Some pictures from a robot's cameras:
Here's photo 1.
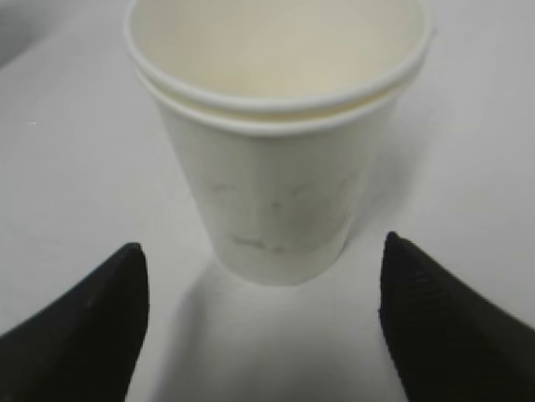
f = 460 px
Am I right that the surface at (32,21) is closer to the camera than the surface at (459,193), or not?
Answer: nope
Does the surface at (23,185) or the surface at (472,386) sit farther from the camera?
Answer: the surface at (23,185)
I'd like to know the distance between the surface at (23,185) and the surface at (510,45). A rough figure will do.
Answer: roughly 26 centimetres
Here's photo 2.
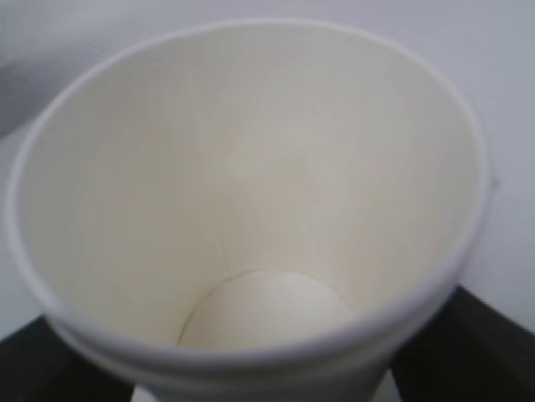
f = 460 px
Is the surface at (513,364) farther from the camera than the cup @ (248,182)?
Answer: nope
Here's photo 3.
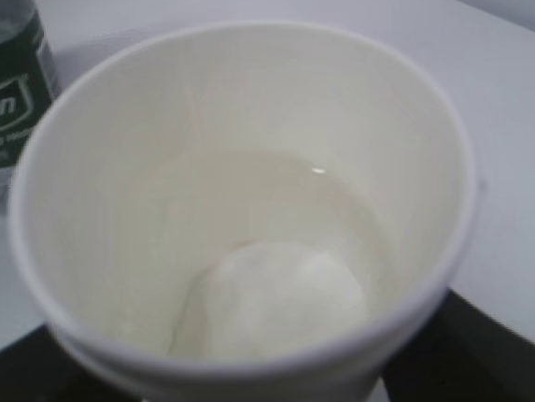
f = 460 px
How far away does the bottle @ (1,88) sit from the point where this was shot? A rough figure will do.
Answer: roughly 17 centimetres
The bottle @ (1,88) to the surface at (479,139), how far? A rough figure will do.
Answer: roughly 25 centimetres
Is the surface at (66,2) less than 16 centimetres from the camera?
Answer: nope
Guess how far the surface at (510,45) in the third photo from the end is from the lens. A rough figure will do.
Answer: roughly 26 centimetres
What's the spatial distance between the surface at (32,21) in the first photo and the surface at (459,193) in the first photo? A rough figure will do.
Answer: roughly 26 centimetres
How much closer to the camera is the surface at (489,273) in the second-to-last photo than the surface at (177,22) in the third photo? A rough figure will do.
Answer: 21 centimetres
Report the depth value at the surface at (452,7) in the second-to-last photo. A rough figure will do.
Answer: roughly 29 centimetres
